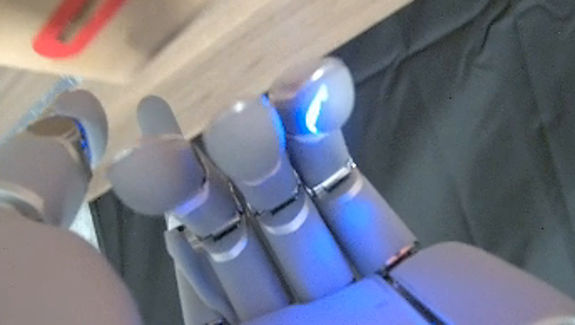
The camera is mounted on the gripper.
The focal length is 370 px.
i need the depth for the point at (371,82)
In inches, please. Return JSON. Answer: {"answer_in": 19.9}
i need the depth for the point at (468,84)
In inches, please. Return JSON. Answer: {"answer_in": 17.9}
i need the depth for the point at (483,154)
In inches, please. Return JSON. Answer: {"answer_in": 17.7}
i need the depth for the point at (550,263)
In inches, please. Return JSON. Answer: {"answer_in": 16.5}
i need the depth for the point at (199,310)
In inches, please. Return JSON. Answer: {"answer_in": 4.1}
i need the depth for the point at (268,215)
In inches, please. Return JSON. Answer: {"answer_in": 3.7}
